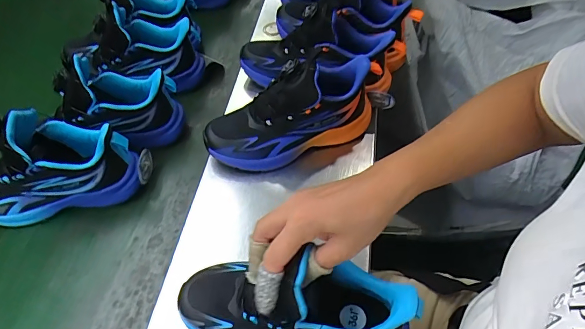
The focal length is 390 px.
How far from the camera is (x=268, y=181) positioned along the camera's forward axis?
538mm

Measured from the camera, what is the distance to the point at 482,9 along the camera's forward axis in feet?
3.355

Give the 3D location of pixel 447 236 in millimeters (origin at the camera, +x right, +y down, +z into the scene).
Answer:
(451, 211, 1135)

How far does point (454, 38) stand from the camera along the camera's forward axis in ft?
3.140

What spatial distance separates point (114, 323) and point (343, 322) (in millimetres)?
263

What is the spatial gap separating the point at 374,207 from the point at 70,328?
0.378 meters

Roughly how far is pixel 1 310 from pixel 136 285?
151 mm

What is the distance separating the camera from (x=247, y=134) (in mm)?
523

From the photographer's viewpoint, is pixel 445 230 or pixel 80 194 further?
pixel 445 230

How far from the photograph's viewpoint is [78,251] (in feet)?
1.647

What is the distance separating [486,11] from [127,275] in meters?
1.044

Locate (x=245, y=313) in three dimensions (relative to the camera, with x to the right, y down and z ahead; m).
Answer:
(-0.043, 0.138, 0.362)

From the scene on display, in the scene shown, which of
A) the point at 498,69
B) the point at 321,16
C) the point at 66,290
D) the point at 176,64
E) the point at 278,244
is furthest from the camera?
the point at 498,69

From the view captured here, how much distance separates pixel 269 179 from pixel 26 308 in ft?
1.069

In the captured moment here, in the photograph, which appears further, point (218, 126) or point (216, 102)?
point (216, 102)

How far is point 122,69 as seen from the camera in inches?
23.97

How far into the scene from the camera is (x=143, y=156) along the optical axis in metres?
0.540

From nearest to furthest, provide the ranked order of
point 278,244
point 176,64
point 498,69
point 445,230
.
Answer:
point 278,244, point 176,64, point 498,69, point 445,230

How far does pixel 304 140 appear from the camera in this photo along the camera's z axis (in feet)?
1.760

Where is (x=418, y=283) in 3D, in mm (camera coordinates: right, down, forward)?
(160, 150, 493)

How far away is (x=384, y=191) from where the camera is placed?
1.015ft

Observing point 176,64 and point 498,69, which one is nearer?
point 176,64

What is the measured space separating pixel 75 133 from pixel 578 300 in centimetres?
53.8
